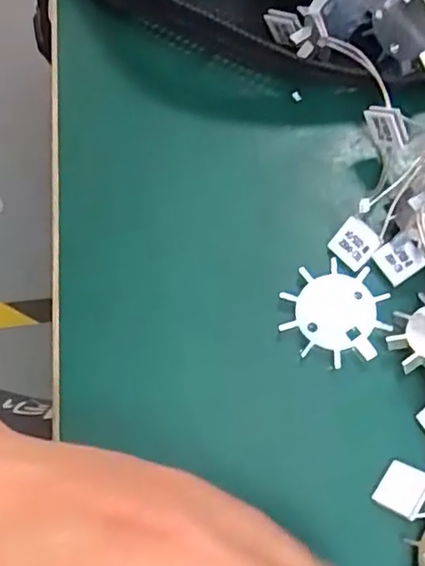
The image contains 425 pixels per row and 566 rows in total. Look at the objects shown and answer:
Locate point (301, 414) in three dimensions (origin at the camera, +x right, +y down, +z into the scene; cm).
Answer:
(3.3, 4.8, 22.8)

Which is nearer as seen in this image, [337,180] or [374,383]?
[374,383]

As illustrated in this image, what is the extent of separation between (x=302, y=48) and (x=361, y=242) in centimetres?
8.6

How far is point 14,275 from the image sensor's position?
1.807 feet

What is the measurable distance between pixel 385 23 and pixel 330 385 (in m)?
0.15

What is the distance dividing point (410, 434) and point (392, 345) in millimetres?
31

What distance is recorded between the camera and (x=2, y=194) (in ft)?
1.60

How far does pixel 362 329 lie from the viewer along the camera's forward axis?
8.86 inches

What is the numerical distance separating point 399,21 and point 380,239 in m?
0.09

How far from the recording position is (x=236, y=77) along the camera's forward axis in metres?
0.27

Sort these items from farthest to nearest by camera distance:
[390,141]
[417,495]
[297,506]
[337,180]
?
[337,180] → [390,141] → [297,506] → [417,495]

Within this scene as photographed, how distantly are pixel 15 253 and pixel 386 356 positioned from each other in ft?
1.28

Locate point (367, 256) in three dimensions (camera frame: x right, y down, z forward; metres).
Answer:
(0.058, -0.010, 0.234)

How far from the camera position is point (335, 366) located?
22.3 cm

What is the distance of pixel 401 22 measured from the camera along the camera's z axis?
9.84 inches

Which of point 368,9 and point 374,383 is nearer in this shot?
point 374,383

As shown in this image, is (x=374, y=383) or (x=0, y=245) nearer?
(x=374, y=383)

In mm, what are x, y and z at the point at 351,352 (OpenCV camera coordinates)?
(50, 25, 224)

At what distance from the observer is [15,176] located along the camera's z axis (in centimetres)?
47.6

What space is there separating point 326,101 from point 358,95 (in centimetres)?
1.3

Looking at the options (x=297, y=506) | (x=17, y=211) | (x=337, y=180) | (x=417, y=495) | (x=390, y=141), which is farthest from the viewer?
(x=17, y=211)

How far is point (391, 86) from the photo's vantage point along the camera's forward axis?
0.26 m

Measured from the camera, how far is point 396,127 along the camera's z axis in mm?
240
